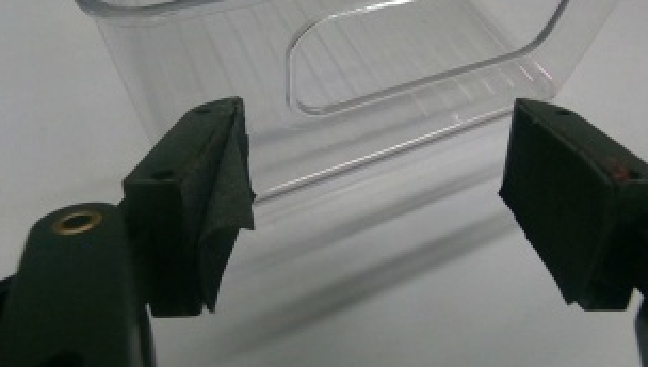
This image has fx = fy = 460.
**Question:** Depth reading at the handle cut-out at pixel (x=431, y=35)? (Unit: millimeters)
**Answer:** 199

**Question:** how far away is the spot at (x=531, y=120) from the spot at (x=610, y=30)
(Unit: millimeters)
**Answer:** 161

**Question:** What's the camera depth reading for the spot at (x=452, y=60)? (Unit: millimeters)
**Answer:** 191

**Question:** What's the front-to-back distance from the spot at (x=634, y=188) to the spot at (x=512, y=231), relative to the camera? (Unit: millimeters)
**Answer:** 80

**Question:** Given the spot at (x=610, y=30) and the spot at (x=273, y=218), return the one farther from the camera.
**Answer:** spot at (x=610, y=30)

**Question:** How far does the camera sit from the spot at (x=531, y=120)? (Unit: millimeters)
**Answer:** 94

